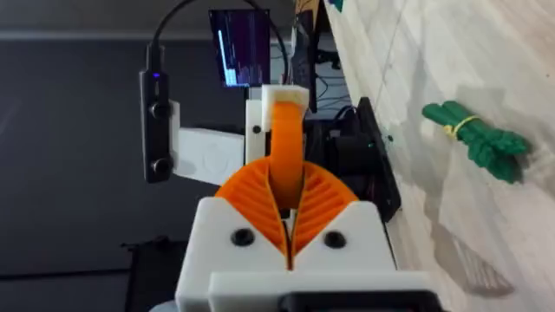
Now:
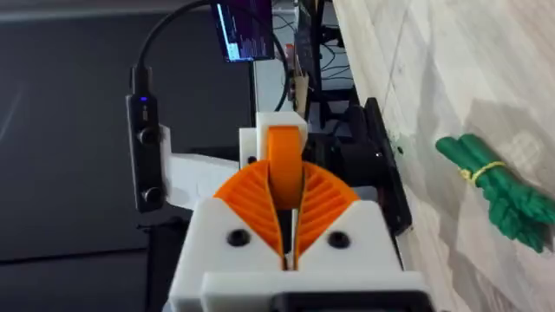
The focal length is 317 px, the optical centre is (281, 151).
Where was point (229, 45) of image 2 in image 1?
[227, 71]
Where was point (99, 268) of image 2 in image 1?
[75, 290]
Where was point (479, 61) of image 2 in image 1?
[458, 39]
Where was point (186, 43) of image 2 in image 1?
[185, 70]
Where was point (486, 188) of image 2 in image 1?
[466, 136]
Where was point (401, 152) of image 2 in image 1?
[392, 140]
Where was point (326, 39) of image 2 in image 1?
[322, 60]
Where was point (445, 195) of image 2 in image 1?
[431, 166]
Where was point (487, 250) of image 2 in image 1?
[469, 203]
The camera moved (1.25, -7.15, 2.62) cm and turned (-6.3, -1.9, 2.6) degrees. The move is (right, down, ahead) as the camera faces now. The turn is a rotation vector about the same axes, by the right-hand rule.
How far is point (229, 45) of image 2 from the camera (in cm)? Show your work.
Match in image 1: (227, 71)
Lens distortion: small
Without the rotation = (227, 71) rotated by (6.3, 1.9, -2.6) degrees = (232, 36)
Disparity in y = 36 - 45 = -9 px, too small to triangulate
Depth by eye ≈ 203.6 cm
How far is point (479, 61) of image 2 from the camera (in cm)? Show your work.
Match in image 1: (458, 39)
Lens distortion: small
Without the rotation = (458, 39) rotated by (6.3, 1.9, -2.6) degrees = (475, -14)
Disparity in y = -14 - 61 = -75 px
Pixels from centre = -14 - 151 = -165 px
Depth = (focal length * move down - pixels from centre * move ahead) / disparity = (317 * (-7.15) - (-165) * 2.62) / (-75) = (-2266.55 - (-432.3)) / (-75) = -1834.25 / (-75) = 24.5 cm
